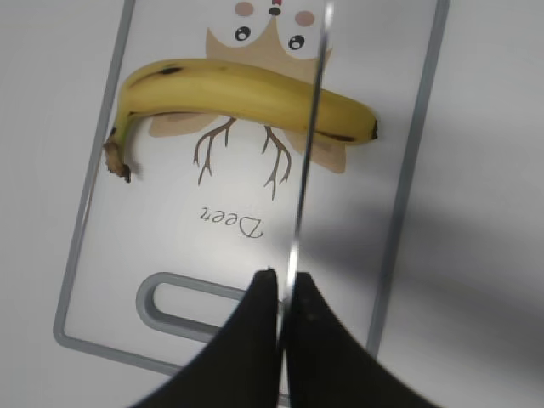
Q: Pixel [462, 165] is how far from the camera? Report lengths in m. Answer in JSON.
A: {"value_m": 0.28}
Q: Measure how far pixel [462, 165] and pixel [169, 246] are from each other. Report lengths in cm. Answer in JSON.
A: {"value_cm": 21}
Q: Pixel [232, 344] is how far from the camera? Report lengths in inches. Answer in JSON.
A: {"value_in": 3}
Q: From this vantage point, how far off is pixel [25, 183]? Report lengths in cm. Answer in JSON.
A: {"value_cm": 32}
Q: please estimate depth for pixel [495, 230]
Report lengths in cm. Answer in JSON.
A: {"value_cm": 28}
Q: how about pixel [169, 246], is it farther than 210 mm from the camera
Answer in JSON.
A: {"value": true}
